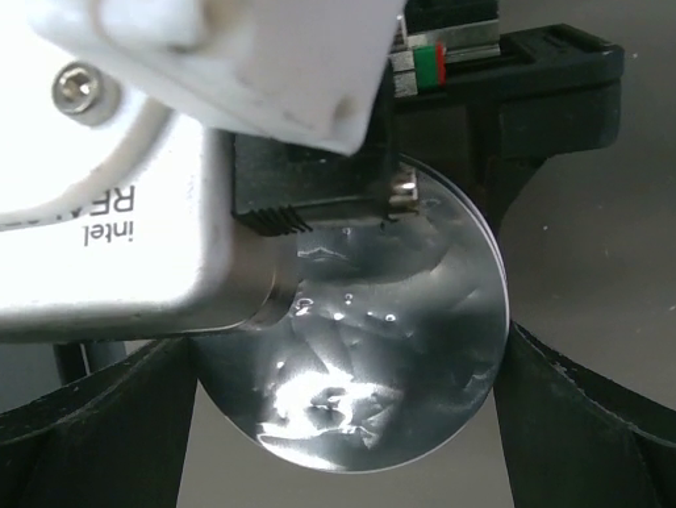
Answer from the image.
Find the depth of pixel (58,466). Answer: ~2.9 inches
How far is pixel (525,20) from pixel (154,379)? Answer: ~7.1 inches
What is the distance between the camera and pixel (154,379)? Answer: ~4.2 inches
